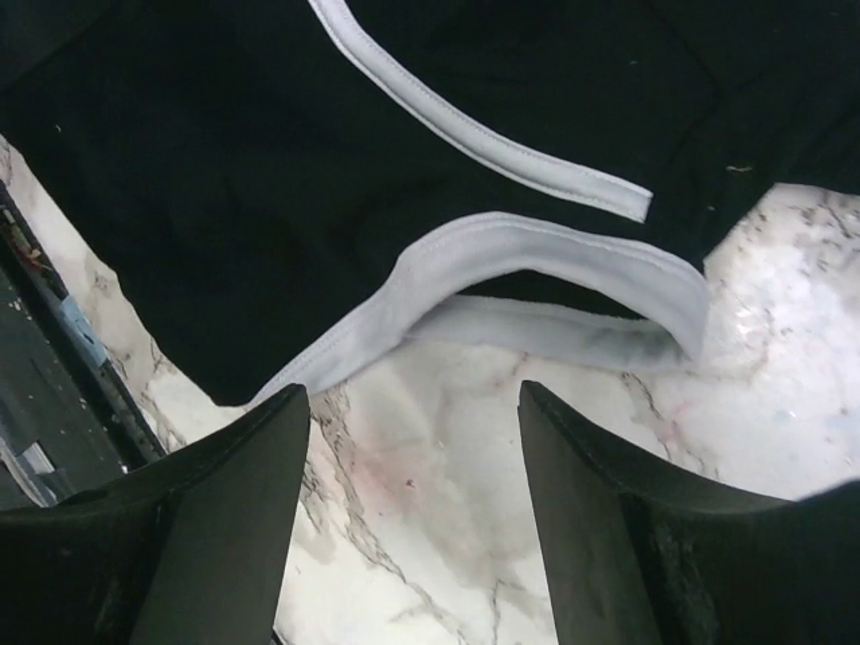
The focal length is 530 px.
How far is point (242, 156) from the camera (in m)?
0.162
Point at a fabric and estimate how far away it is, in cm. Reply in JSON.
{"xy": [312, 184], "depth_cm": 15.5}
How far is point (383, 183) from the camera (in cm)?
15.1
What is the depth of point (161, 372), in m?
0.220
